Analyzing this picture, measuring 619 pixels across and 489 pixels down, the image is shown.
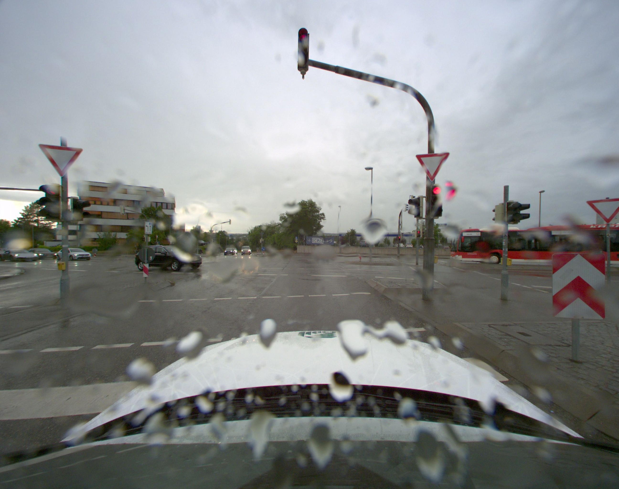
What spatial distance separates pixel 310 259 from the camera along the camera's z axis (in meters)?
24.7

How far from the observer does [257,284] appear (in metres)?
9.12

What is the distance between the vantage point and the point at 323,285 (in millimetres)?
8594

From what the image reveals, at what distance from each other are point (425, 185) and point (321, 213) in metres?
45.2

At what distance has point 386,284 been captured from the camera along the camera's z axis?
8070mm

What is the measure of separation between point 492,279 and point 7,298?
13.2 metres

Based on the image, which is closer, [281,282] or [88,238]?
[281,282]

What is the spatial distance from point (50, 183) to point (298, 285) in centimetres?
730

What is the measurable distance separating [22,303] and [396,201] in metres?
11.2

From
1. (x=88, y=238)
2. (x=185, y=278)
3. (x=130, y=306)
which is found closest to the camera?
(x=130, y=306)

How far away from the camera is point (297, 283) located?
30.5ft

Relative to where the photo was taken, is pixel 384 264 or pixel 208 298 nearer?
pixel 208 298

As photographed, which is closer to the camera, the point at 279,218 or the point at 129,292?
the point at 129,292

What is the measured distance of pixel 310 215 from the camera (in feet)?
158

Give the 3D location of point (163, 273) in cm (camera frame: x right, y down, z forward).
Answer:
(-600, 119, 924)

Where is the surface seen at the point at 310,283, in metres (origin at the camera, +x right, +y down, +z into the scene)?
(-0.15, 1.58, 9.32)

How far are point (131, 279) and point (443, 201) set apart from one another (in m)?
10.8

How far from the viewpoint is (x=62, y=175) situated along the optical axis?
5.78 m

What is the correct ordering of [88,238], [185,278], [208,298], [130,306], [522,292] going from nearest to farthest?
[522,292]
[208,298]
[130,306]
[185,278]
[88,238]

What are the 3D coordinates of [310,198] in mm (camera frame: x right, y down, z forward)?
(-803, -9466, 49774)

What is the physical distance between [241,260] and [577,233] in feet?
95.5

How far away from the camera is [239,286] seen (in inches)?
338

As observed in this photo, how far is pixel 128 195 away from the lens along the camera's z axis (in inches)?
2263
